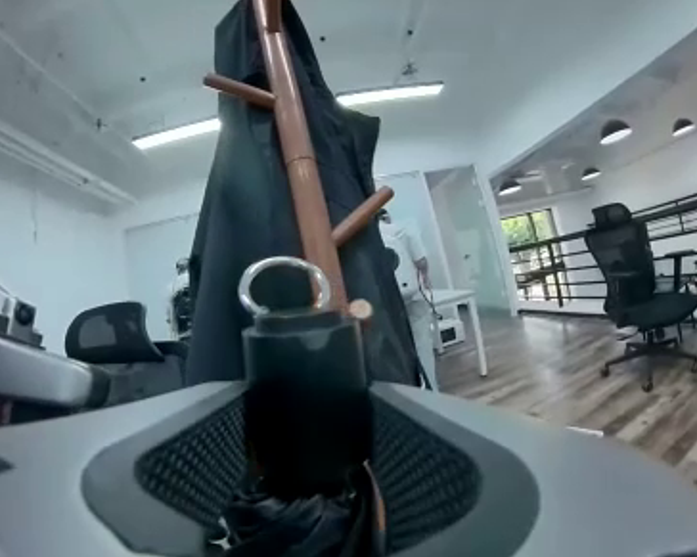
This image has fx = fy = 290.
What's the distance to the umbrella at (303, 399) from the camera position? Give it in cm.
9 centimetres
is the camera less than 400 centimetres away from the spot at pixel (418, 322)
Yes
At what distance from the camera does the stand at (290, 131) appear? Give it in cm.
28 centimetres
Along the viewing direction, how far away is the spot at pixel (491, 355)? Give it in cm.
285 centimetres
